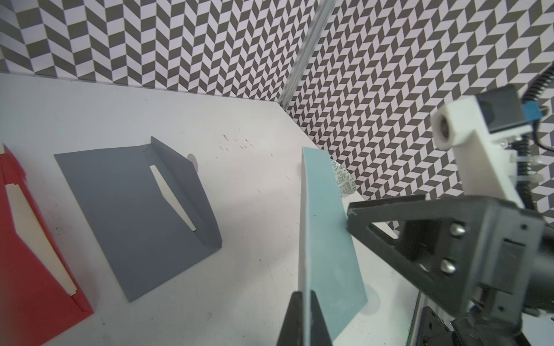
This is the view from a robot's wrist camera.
[request] How much is the distance from point 69,225 to point 448,115? Give it in centimetres.
[reply] Around 40.4 cm, point to point.
[request] What's the distance from my viewpoint to point 448,115? Give it in centimetres.
[reply] Around 15.2 cm.
[request] distance from camera to point 513,65? Give it in centimetres.
[reply] It's 40.5 cm away.
[request] Does point 269,318 or point 265,230 sit farther from the camera?
[reply] That's point 265,230.
